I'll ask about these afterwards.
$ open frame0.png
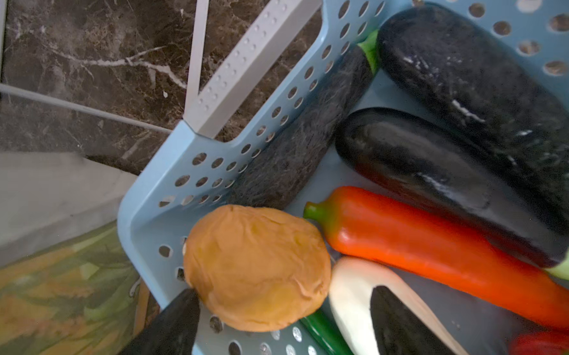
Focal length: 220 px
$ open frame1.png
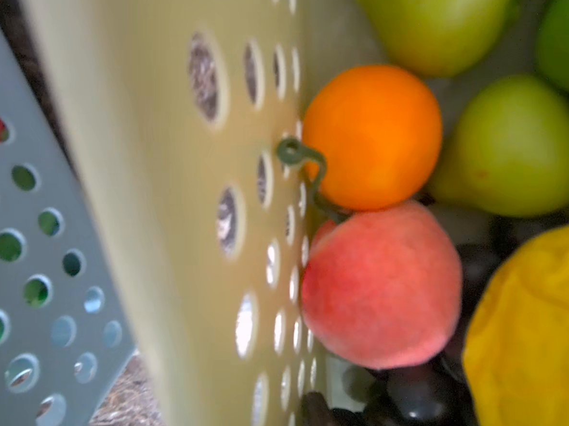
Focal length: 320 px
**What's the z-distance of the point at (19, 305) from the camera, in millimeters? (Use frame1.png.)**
88

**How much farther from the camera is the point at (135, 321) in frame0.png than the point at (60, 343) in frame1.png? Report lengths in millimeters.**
68

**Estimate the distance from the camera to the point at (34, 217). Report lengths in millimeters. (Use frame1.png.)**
98

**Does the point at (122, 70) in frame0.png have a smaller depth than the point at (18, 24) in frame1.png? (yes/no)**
No

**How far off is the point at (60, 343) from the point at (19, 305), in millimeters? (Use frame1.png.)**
18

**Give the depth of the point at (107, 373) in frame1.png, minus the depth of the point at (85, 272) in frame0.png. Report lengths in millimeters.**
-22

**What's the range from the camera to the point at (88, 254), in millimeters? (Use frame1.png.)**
117

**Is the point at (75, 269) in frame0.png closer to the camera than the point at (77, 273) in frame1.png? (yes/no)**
No

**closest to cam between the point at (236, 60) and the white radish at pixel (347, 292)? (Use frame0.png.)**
point at (236, 60)

